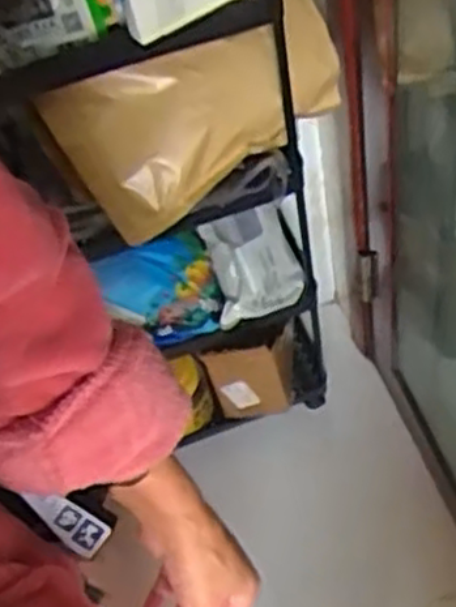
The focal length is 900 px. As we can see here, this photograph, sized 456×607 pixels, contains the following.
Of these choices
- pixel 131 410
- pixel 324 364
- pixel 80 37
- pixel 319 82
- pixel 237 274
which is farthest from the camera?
pixel 324 364

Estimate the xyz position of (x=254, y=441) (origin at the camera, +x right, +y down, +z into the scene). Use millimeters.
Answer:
(42, 222, 1426)

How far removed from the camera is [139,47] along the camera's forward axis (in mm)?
875

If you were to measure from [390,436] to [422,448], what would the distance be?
5.6cm

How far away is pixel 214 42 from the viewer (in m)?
0.95

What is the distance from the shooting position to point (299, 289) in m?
1.24

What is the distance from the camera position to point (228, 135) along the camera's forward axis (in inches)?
38.55

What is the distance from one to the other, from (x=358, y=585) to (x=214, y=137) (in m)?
0.72

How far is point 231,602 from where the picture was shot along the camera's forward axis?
59.2cm

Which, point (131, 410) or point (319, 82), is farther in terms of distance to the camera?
point (319, 82)

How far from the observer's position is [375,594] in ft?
4.27

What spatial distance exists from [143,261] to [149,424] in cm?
76.3

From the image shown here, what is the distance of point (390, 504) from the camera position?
4.472 ft

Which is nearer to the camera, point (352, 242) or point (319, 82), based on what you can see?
point (319, 82)

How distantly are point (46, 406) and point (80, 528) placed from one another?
0.08 meters

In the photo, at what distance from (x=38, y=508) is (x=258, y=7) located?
57.8 cm

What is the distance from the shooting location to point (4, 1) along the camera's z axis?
87.6 cm

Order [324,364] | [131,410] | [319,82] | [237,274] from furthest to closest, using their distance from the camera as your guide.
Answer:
[324,364], [237,274], [319,82], [131,410]

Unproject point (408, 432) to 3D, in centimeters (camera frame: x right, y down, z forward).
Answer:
(29.1, 20.8, 141.7)

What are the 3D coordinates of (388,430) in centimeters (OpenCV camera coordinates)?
(25.9, 20.5, 142.2)

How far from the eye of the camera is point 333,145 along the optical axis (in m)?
1.24

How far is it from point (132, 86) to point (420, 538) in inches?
31.13
